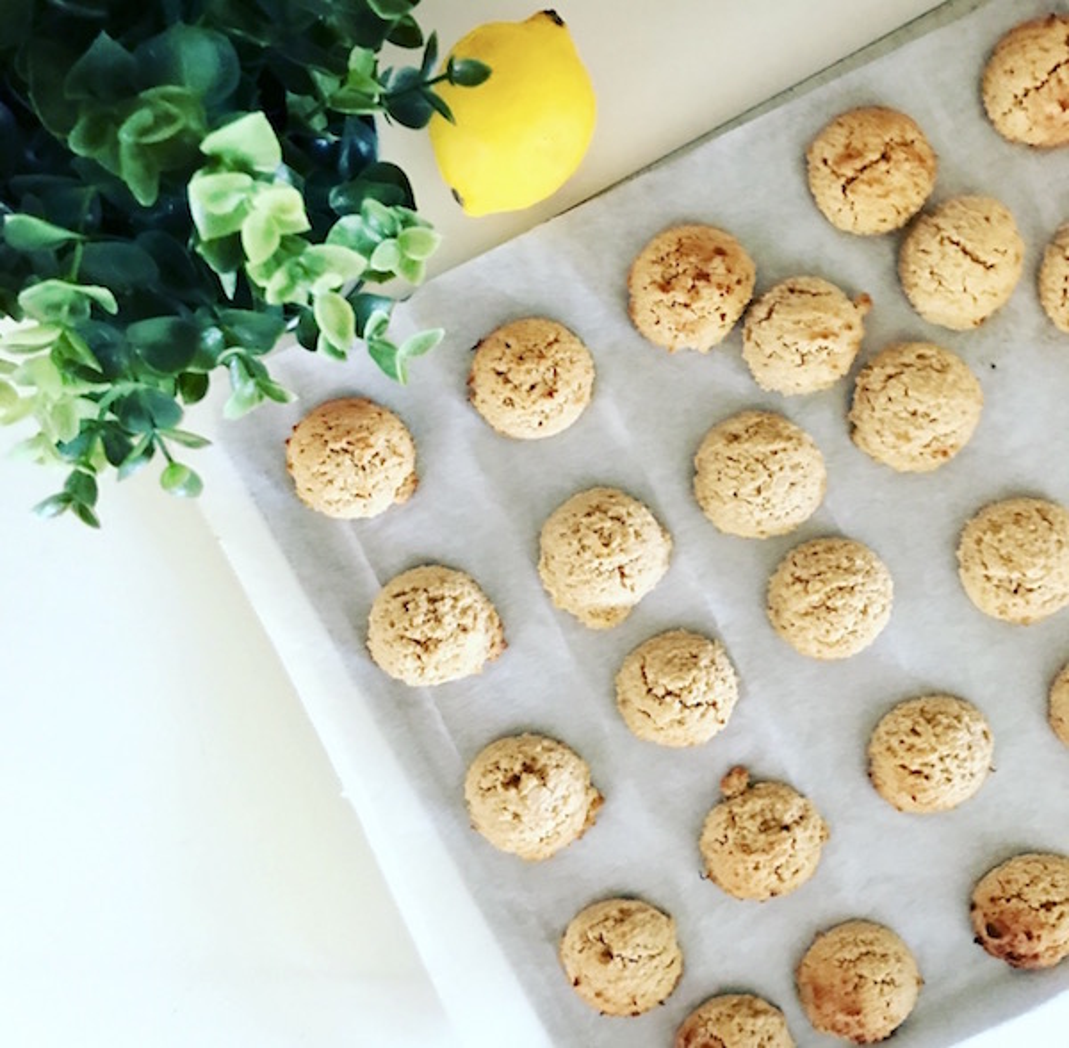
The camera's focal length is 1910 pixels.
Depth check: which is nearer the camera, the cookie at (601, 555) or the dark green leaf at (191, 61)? Should be the dark green leaf.
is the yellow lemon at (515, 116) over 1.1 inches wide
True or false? true
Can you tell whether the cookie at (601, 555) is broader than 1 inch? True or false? true
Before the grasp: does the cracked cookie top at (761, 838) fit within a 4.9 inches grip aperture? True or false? true
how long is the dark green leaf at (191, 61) Somewhere around 1.2 inches.
